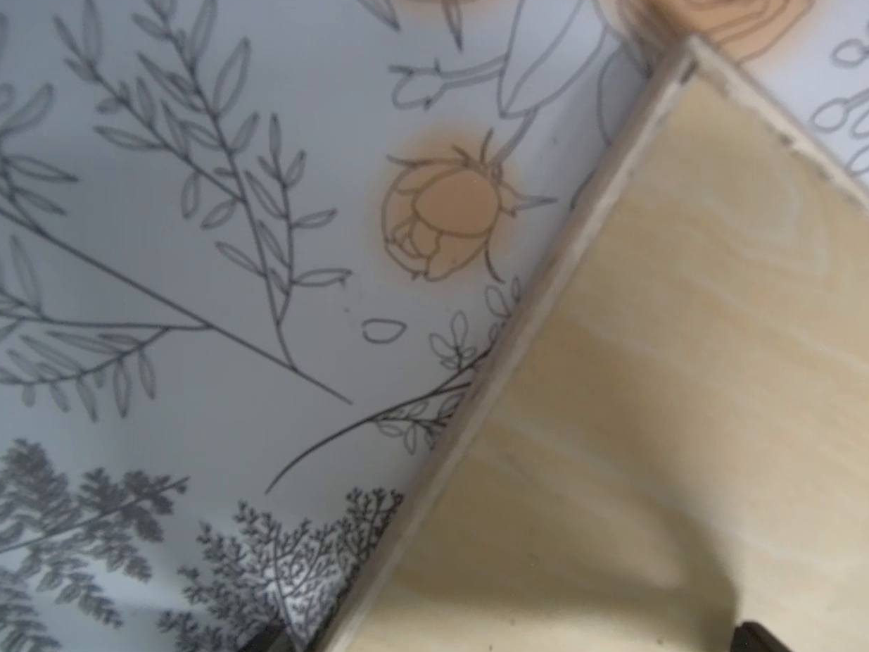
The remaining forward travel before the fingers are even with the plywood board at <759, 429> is 0.7in.
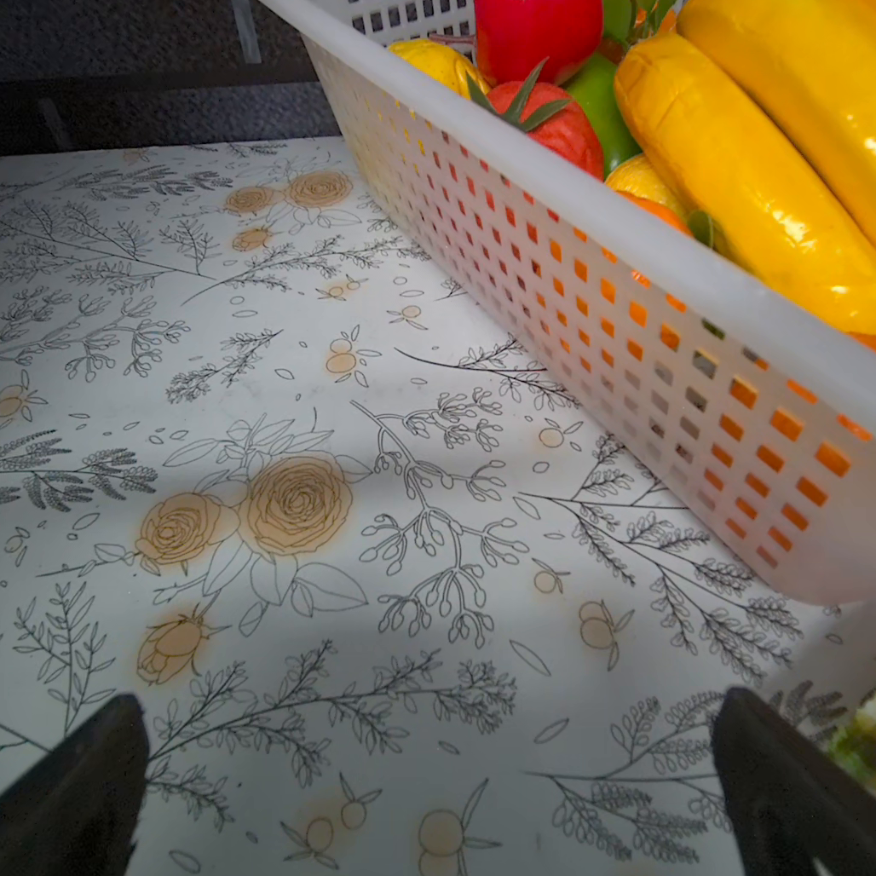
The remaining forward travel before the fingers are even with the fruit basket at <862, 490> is 1.3in.
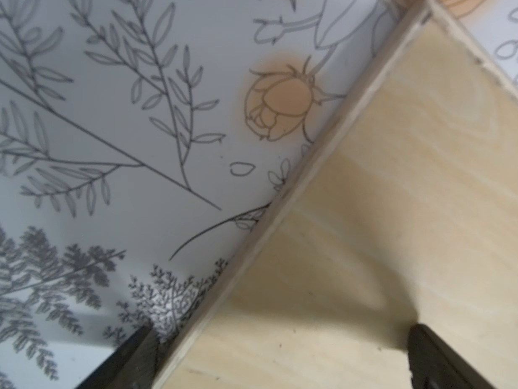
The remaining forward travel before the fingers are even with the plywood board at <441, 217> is 0.5in.
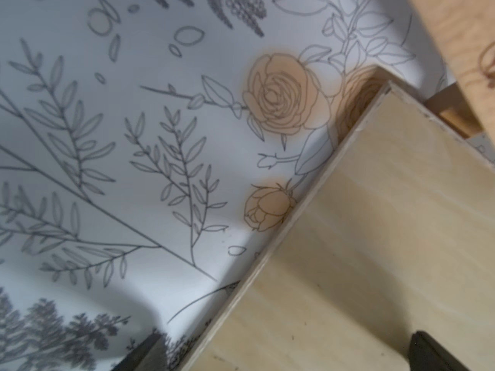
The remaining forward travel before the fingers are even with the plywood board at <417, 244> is 1.0in.
